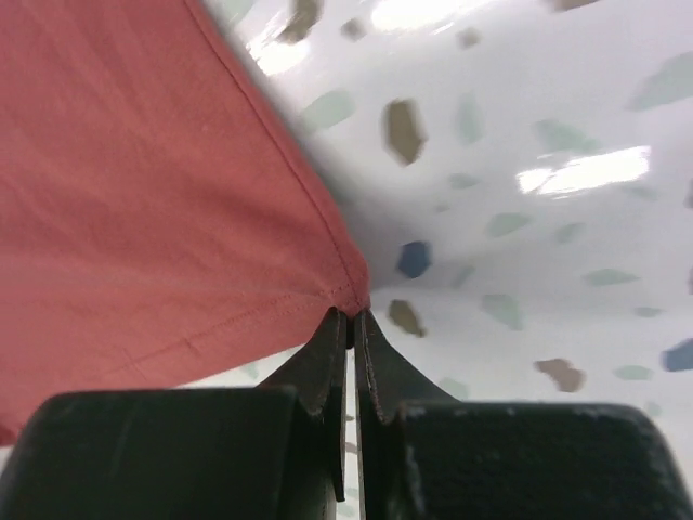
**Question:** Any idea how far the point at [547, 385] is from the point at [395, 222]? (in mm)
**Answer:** 88 millimetres

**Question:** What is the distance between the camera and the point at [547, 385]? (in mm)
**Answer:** 165 millimetres

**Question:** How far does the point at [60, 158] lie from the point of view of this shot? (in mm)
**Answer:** 173 millimetres

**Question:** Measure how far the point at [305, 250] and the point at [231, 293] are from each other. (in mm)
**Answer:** 43 millimetres

